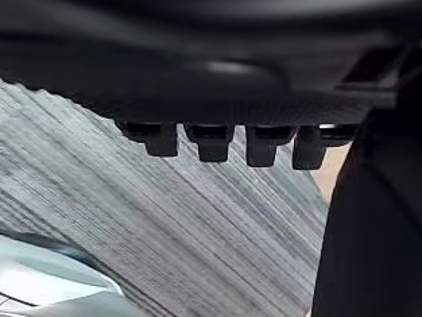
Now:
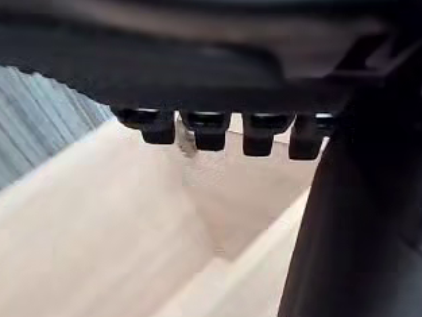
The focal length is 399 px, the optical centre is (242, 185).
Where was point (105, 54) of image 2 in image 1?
on the gripper
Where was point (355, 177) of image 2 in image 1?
on the gripper
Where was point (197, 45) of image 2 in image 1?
on the gripper
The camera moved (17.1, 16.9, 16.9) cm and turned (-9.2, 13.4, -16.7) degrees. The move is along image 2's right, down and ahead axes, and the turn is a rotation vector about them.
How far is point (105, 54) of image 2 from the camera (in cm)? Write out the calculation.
In image 1: it moves with the camera, so can't triangulate
Depth: about 5.6 cm
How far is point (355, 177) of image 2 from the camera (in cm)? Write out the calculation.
In image 1: it moves with the camera, so can't triangulate
Depth: about 5.7 cm
